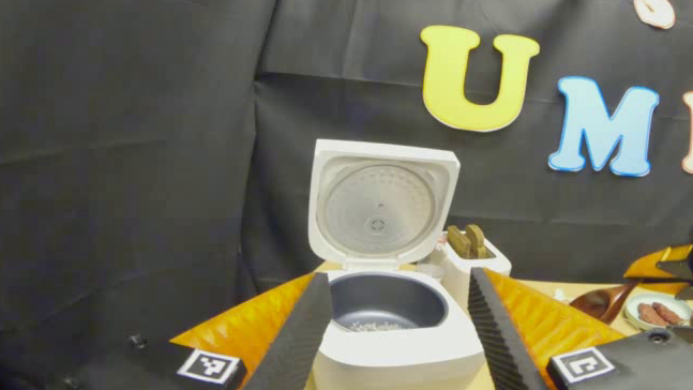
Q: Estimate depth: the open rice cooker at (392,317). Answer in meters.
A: 0.640 m.
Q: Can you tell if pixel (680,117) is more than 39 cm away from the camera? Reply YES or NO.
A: YES.
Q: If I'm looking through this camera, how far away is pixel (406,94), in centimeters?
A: 96.3 cm.
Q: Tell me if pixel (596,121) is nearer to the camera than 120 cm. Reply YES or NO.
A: YES.
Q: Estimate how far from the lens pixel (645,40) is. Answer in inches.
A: 26.7 in.
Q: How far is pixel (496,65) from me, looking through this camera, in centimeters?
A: 87.3 cm.
